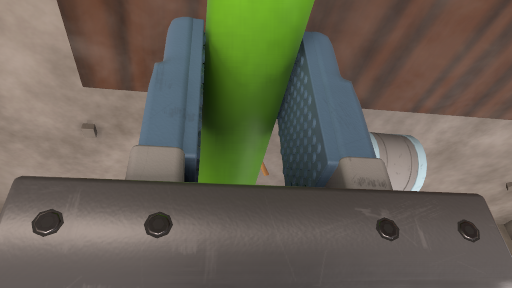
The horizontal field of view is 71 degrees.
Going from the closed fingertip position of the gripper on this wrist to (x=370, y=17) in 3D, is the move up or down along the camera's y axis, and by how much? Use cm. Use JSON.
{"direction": "up", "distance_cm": 7.9}

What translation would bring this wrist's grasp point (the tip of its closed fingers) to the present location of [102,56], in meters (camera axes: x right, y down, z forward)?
(-0.132, -0.051, 0.189)

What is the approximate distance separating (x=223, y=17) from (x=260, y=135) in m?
0.05

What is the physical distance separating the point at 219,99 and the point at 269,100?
0.65 inches

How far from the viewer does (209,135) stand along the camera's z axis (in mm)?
135

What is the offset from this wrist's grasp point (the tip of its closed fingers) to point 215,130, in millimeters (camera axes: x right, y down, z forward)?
(-11, 22, 1)

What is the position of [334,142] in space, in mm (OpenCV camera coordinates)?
(20, 0, 90)

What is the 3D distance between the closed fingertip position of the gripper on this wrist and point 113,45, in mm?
224

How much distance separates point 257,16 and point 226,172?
0.07 meters

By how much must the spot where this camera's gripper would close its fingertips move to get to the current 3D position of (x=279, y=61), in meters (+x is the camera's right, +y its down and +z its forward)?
(0.011, 0.003, -0.025)

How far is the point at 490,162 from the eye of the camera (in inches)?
62.26

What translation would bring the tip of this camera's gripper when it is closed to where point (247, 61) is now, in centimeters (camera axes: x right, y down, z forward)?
(0.2, 0.4, -2.7)

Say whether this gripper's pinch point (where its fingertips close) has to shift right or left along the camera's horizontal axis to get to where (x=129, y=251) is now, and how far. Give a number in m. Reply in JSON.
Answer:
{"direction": "left", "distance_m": 0.017}

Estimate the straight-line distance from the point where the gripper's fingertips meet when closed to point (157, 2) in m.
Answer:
0.19

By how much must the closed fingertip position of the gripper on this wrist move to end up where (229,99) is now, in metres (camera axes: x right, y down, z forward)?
(-0.005, 0.013, -0.014)

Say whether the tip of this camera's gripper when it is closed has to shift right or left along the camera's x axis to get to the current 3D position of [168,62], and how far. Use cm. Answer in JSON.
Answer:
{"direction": "left", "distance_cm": 2.0}

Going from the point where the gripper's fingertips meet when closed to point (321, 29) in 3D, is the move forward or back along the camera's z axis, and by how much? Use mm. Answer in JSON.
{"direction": "forward", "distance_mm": 179}

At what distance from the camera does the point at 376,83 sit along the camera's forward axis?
1.194 feet

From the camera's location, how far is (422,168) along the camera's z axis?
2.151 ft

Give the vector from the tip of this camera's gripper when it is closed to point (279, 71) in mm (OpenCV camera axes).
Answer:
(11, 5, -21)
